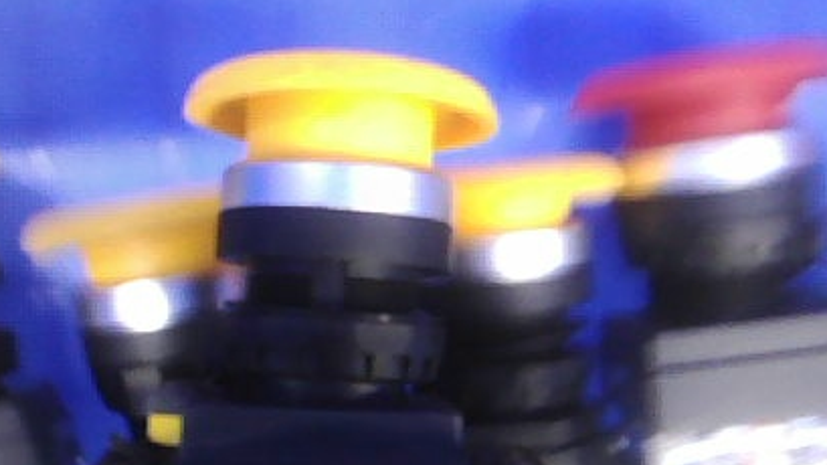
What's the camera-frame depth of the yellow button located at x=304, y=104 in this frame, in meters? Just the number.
0.109

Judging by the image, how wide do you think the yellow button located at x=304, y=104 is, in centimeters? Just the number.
1.1

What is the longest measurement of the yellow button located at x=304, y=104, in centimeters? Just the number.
3.7

